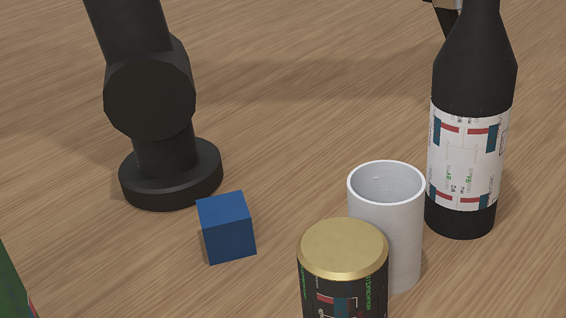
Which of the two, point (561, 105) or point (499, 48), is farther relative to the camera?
point (561, 105)

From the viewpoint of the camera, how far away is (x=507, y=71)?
1.618 feet

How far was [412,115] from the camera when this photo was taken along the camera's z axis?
82.2cm

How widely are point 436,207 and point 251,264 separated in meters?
0.206

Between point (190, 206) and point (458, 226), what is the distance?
31.6 centimetres

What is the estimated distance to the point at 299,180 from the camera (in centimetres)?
71.2

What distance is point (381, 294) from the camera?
443 mm

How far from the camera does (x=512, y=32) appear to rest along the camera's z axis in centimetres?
104.8

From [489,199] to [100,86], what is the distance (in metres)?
0.728

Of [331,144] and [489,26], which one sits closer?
[489,26]

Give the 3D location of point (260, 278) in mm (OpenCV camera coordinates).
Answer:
(-23, 124, 572)

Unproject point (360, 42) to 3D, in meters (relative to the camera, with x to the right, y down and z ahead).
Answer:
(0.150, -0.226, 1.076)

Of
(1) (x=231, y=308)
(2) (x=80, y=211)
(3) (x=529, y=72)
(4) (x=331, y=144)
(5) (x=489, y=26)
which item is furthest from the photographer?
(3) (x=529, y=72)

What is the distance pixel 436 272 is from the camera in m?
0.556

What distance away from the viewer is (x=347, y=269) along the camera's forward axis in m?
0.420

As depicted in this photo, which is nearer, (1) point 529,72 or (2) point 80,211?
(2) point 80,211

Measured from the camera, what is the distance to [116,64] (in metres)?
0.598

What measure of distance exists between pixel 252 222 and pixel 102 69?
591 millimetres

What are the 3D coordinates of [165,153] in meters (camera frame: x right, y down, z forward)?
(-0.141, -0.006, 0.665)

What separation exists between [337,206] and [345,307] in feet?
0.772

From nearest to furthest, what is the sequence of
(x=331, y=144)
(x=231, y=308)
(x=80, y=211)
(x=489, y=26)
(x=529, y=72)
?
(x=489, y=26) < (x=231, y=308) < (x=80, y=211) < (x=331, y=144) < (x=529, y=72)

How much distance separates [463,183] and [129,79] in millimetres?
362

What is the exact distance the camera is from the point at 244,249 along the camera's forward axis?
59.5 cm
